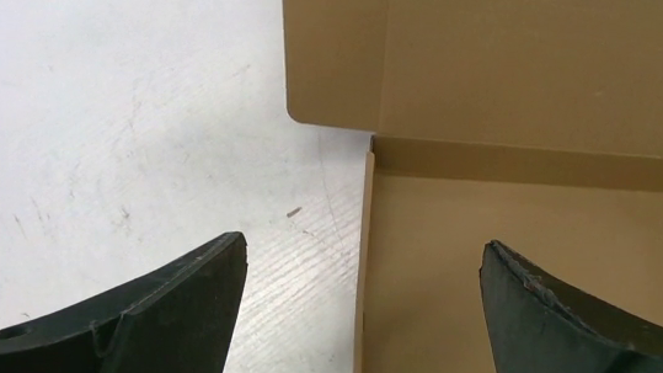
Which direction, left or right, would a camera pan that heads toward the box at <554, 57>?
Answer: right
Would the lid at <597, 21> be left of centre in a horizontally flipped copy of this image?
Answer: yes
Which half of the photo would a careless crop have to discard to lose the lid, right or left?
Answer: right
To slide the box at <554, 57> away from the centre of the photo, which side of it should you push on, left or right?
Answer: left
